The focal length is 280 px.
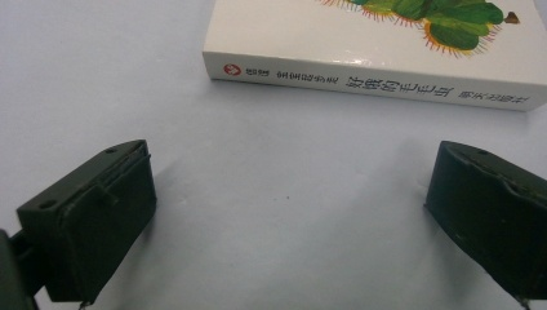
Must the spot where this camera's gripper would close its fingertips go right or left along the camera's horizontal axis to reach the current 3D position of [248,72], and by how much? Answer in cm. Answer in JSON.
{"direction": "left", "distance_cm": 2.0}

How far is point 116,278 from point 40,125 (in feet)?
0.214

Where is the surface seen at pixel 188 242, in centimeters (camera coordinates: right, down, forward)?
(-2.6, 2.7, 8.7)

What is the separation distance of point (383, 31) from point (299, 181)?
6.4 cm

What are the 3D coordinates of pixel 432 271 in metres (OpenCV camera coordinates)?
(0.050, 0.036, 0.085)

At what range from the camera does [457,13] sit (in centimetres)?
10.8

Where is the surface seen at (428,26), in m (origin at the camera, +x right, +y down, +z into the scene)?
(0.059, -0.048, 0.105)

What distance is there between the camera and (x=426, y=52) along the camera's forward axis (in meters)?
0.100

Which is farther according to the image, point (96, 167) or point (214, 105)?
point (214, 105)

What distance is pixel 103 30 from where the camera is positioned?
12.3cm

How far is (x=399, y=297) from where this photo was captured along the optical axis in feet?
0.270

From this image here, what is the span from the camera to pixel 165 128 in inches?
4.08

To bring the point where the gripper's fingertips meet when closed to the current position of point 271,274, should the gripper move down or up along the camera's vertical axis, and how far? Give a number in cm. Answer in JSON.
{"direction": "down", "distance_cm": 3.0}

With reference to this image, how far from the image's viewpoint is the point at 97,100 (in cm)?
10.8

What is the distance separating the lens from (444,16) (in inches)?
4.22

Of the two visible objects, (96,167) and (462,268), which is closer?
(96,167)

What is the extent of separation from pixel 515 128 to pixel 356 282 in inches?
3.43

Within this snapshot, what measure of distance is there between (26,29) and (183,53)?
0.072m

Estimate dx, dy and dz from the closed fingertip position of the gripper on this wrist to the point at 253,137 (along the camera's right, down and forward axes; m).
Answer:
(-0.018, -0.013, -0.009)

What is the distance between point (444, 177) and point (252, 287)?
0.063m

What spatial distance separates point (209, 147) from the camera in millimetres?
101

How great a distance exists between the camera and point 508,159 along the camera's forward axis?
0.101 meters

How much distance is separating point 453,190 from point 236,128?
0.071 meters

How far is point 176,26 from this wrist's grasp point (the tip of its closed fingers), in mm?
84

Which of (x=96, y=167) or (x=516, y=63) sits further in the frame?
(x=516, y=63)

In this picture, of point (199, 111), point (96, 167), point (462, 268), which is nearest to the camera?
point (96, 167)

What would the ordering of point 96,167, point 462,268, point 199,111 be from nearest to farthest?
point 96,167 → point 462,268 → point 199,111
